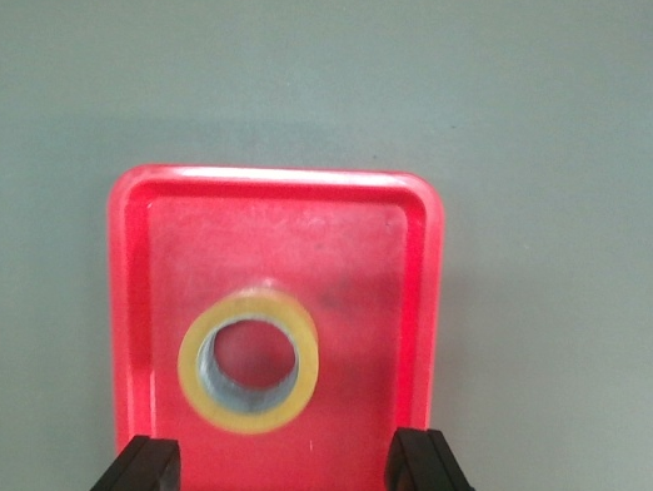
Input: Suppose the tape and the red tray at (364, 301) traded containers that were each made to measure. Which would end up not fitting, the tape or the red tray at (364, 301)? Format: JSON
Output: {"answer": "the red tray"}
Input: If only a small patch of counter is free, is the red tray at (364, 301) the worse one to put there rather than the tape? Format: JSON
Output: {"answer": "yes"}
